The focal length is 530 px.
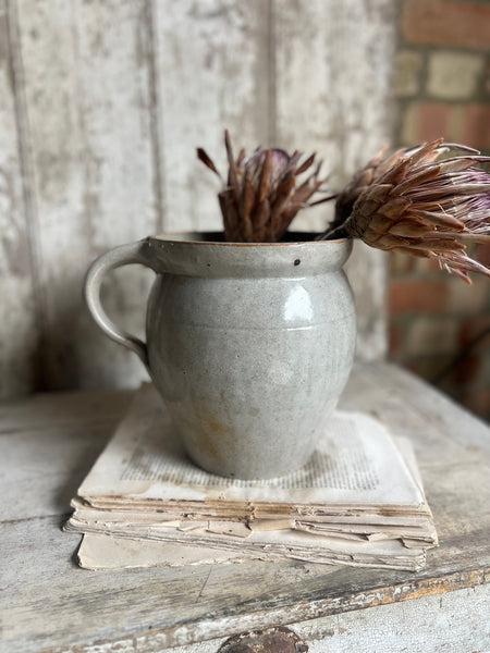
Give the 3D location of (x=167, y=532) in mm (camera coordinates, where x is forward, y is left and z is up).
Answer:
(449, 66, -175)

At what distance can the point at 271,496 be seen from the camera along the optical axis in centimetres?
47

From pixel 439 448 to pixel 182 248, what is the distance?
0.39 m

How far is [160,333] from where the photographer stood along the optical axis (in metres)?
0.49

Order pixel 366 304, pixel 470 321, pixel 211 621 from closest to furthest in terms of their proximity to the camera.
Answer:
pixel 211 621 → pixel 366 304 → pixel 470 321

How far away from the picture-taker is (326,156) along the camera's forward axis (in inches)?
33.7

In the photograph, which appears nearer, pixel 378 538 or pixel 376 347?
pixel 378 538

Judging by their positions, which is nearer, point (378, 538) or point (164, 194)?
point (378, 538)

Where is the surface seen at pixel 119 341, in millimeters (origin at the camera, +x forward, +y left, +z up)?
(541, 129, -15)

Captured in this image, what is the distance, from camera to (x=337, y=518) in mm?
445

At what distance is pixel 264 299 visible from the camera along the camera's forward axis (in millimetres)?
452

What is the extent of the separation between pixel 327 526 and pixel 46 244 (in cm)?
57

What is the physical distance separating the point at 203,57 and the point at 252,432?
1.90 feet

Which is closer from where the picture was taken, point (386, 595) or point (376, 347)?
point (386, 595)

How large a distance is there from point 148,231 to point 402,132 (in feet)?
1.82

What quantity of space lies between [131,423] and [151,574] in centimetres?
23

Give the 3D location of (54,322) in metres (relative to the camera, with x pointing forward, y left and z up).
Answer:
(0.81, 0.29, 0.01)

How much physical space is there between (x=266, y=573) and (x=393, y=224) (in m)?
0.30

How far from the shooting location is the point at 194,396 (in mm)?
477

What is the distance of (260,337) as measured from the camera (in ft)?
1.48

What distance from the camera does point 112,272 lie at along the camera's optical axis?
0.82m

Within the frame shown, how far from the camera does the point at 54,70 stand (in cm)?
73

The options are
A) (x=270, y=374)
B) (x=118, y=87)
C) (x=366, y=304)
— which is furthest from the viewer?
(x=366, y=304)
